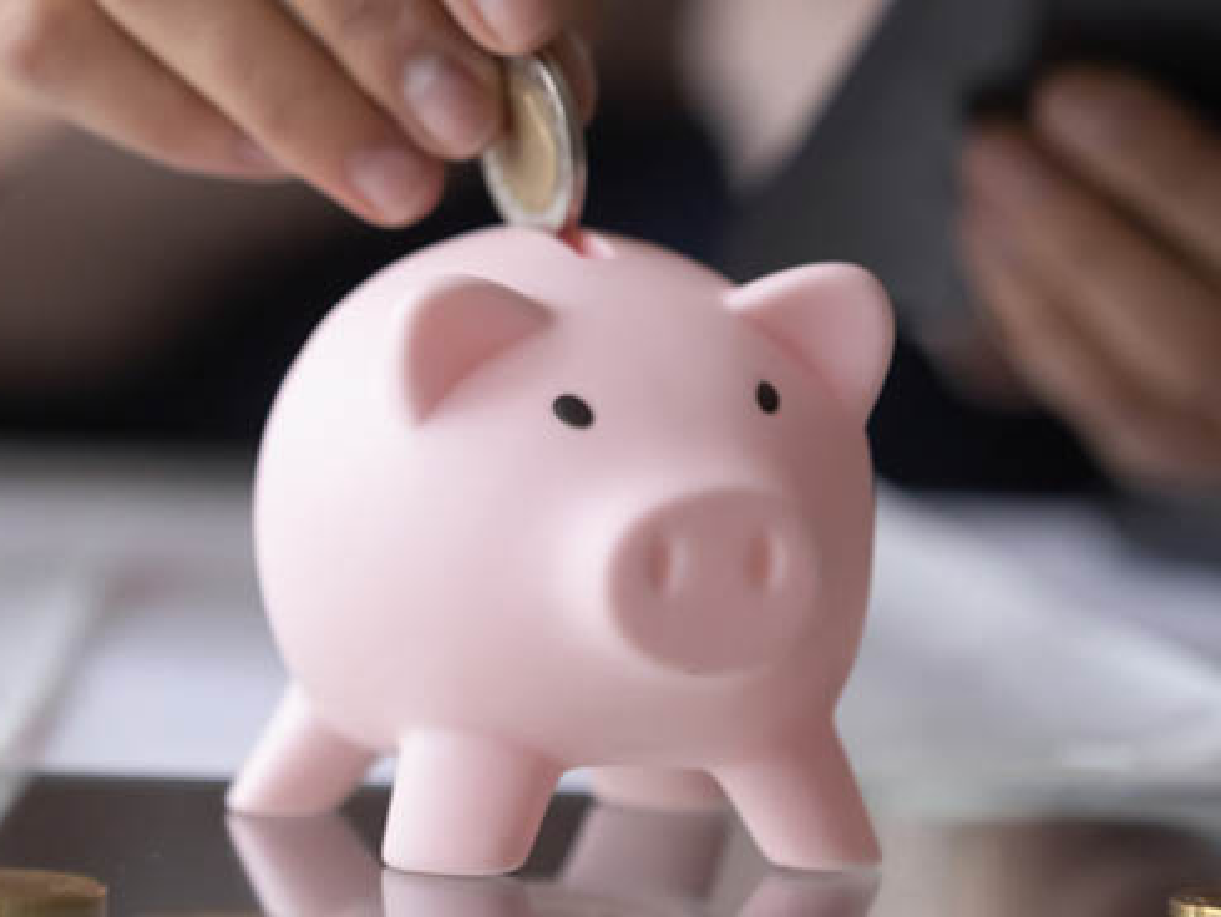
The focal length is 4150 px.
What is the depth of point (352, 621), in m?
0.542
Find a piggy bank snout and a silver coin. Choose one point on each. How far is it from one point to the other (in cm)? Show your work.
Piggy bank snout: at (711, 581), depth ≈ 52.8 cm
Silver coin: at (539, 150), depth ≈ 57.4 cm
Gap in the image plane ≈ 6.3 cm
Depth gap = 57.4 - 52.8 = 4.6 cm
Straight-line distance = √(gap in the image plane² + depth gap²) = √(6.3² + 4.6²) = 7.8 cm
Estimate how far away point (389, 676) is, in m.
0.542
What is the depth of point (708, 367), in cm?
53.8
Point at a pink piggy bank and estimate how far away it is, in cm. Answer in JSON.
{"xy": [571, 546], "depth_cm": 52.8}
